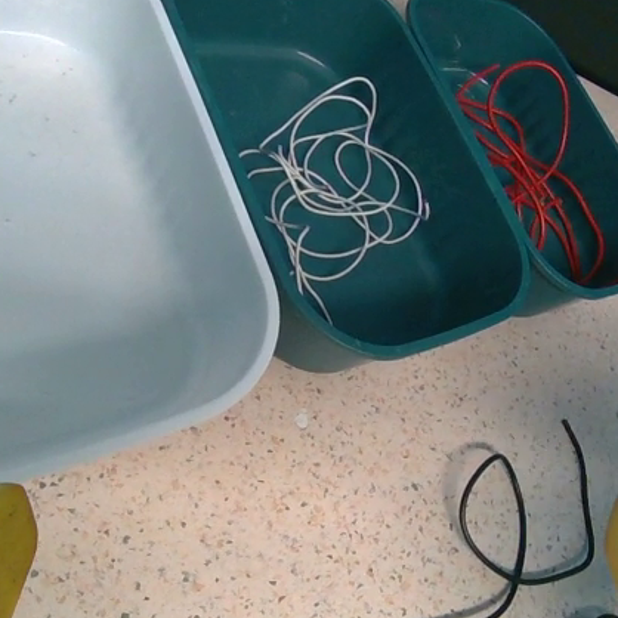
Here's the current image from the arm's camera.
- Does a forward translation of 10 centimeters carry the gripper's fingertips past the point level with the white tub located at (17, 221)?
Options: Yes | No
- No
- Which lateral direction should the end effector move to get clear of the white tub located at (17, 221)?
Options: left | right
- right
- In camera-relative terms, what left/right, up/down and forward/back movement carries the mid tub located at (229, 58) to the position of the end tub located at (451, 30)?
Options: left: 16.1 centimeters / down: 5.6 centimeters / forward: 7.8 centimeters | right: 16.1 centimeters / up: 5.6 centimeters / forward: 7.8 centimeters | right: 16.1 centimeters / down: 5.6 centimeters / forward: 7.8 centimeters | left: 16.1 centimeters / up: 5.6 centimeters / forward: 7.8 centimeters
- right: 16.1 centimeters / up: 5.6 centimeters / forward: 7.8 centimeters
